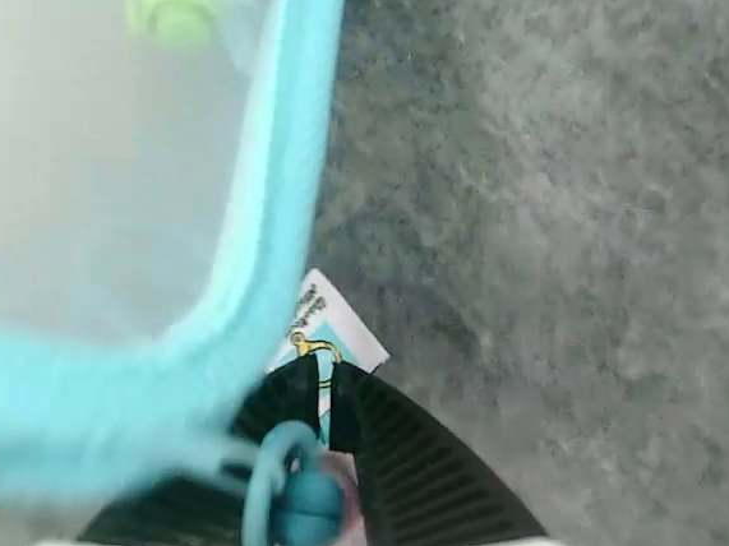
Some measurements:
As far as I can tell, the spot at pixel (720, 485) is 0.169 m from the camera.
The 3D distance between the spot at pixel (663, 188) and the spot at pixel (720, 485) comes to 0.090 m.
The spot at pixel (557, 415) appears at a camera distance of 0.167 m.
As far as I can tell, the spot at pixel (637, 412) is 0.167 m from the camera.
In camera coordinates, the spot at pixel (133, 317) has a depth of 0.149 m.
From the lens, the spot at pixel (204, 88) is about 0.160 m away.
The spot at pixel (189, 109) appears at a camera distance of 0.160 m.
As the crow flies, the spot at pixel (637, 412) to the spot at pixel (204, 88) is 0.154 m.
